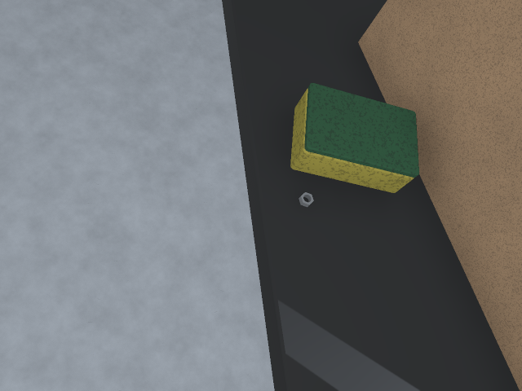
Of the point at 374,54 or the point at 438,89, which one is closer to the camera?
the point at 438,89

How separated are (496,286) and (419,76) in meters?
0.181

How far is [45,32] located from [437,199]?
49.36 inches

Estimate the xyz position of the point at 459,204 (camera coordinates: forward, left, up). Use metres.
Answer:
(0.409, -0.162, -0.007)

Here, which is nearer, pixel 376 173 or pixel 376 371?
pixel 376 371

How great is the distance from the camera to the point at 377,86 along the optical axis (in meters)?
0.475

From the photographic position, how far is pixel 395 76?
1.484ft

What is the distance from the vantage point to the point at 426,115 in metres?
0.425

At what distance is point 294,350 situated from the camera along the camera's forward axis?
348mm

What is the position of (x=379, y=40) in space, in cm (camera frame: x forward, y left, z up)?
(46.3, -10.9, 14.3)

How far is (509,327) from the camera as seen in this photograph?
1.265ft

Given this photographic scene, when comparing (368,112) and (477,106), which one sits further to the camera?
(368,112)

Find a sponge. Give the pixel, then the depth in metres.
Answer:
(354,139), 0.392 metres

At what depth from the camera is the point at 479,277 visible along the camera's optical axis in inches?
15.92

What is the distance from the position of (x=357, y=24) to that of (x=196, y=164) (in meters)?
0.869

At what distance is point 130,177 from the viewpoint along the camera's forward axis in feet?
4.115

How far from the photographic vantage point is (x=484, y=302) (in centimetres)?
40.5

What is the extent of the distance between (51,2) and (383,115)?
1285mm
